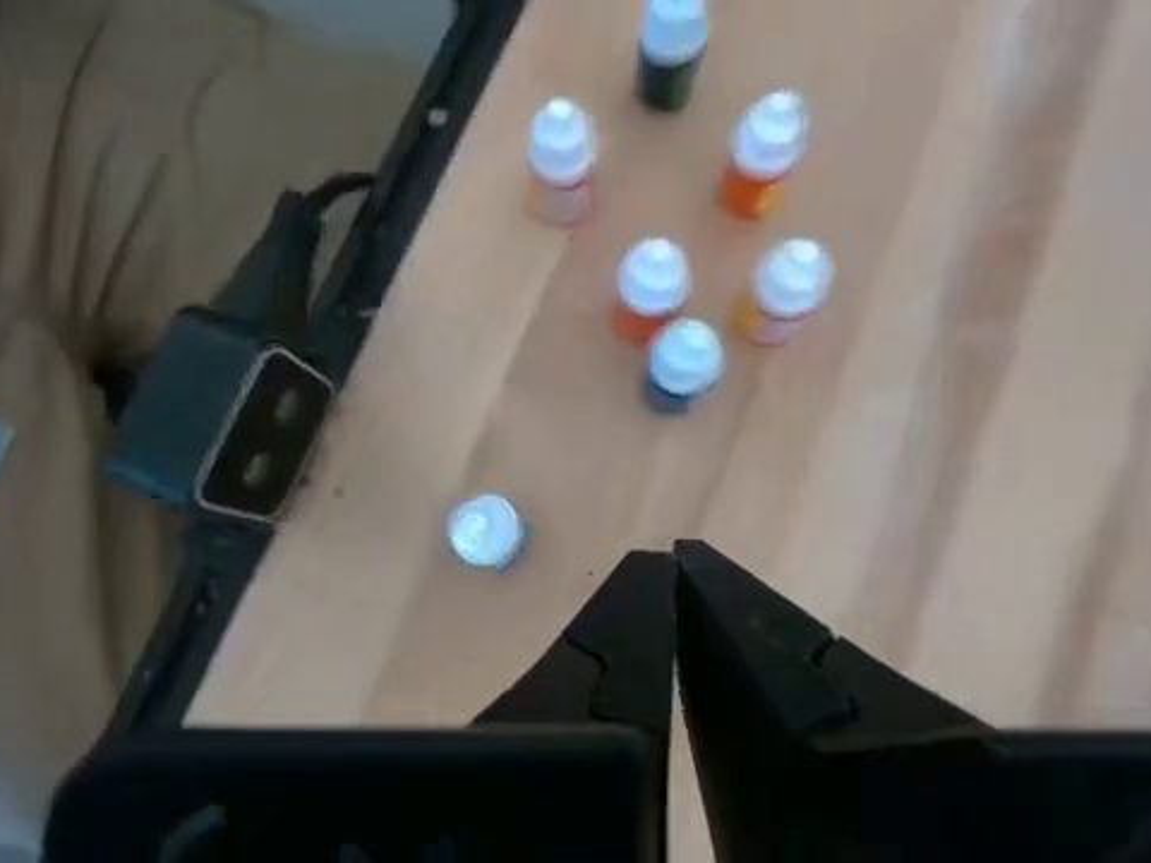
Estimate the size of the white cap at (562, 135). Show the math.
Physical size ≈ 2.1 cm
Opposite edges: (562, 99), (562, 180)
Size in pixels = 180 - 99 = 81 px
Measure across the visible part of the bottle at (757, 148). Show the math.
Physical size ≈ 1.8 cm
Opposite edges: (735, 137), (793, 166)
Size in pixels = √((793 - 735)² + (166 - 137)²) = 65 px
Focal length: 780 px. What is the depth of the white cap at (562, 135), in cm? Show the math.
Distance = focal length · physical size / size in pixels = 780 · 2.1 / 81 = 20.2 cm
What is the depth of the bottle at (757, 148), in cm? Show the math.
Distance = focal length · physical size / size in pixels = 780 · 1.8 / 65 = 21.6 cm
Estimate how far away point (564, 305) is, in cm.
23.9
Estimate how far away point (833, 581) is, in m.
0.225
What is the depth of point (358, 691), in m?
0.219
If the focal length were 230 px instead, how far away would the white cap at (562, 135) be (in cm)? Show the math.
Distance = focal length · physical size / size in pixels = 230 · 2.1 / 81 = 6.0 cm
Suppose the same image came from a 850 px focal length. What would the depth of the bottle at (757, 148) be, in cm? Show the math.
Distance = focal length · physical size / size in pixels = 850 · 1.8 / 65 = 23.5 cm
